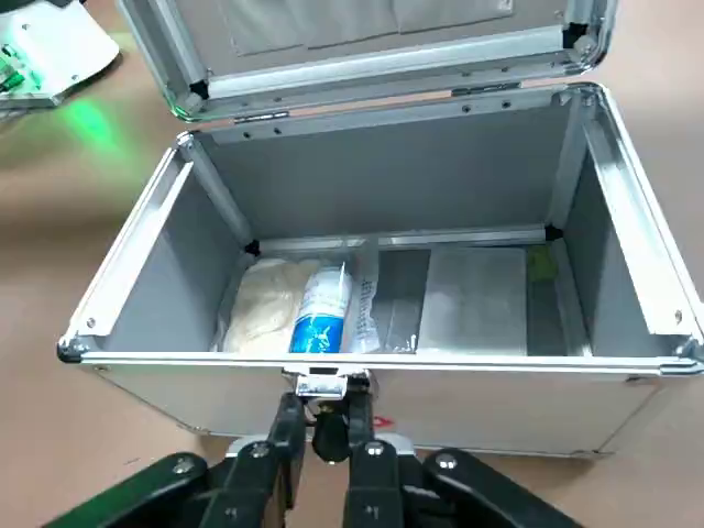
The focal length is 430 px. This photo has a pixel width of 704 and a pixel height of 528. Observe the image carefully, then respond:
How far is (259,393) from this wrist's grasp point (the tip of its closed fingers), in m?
0.04

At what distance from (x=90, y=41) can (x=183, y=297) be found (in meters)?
0.60

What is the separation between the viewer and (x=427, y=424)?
195 millimetres

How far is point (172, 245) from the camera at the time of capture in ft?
0.82

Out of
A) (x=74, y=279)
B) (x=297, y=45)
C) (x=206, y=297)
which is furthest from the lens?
(x=74, y=279)

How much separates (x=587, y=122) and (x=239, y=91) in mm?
202

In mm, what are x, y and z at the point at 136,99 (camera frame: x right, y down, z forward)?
(-303, -233, 591)

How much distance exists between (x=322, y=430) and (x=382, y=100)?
182 mm

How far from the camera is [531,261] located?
0.29 metres

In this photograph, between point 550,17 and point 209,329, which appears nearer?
point 550,17

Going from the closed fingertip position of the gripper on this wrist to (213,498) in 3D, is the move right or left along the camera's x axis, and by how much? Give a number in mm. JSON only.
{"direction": "left", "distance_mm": 20}

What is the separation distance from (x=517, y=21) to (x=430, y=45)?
0.155ft

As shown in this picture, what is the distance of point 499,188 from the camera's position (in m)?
0.28

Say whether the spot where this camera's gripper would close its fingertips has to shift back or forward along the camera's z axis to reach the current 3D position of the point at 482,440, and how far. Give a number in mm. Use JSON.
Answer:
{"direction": "forward", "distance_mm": 54}

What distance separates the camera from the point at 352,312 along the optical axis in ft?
0.94

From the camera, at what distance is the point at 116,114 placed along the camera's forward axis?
57.5 centimetres

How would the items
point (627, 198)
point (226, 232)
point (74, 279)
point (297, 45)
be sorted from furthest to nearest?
point (74, 279) → point (226, 232) → point (297, 45) → point (627, 198)

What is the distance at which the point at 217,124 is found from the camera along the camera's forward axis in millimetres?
265

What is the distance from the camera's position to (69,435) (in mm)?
295

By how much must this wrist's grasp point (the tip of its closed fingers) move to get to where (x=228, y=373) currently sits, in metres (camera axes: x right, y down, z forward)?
(-0.041, -0.012, 0.012)

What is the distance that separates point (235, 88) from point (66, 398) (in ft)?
0.84

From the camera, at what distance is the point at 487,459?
0.23 metres

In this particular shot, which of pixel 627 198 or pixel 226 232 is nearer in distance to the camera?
pixel 627 198

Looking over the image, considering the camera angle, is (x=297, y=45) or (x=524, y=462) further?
(x=297, y=45)

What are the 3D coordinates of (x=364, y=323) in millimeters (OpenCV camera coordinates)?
(7, 39, 285)

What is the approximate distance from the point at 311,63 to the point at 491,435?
23.0 cm

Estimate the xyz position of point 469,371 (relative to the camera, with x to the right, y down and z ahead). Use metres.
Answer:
(0.039, 0.035, 0.143)
